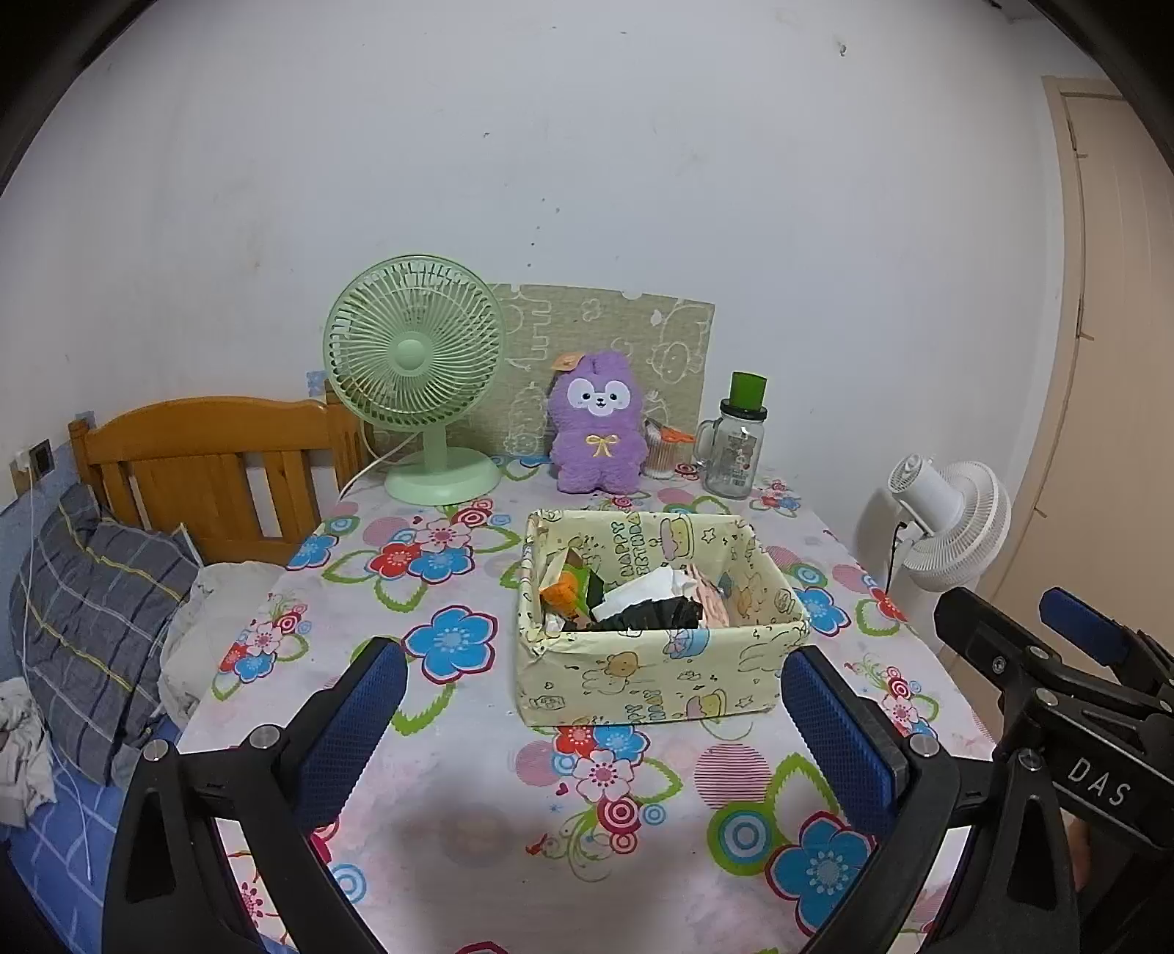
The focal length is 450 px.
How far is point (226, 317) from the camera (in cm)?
55.9
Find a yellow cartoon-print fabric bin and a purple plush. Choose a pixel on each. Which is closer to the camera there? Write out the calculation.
Yellow cartoon-print fabric bin: pixel (637, 674), depth: about 26.9 cm
Purple plush: pixel (596, 402), depth: about 63.1 cm
Depths: 26.9 < 63.1
Closer: yellow cartoon-print fabric bin
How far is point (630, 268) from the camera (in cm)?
63.0
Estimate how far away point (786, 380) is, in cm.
73.7
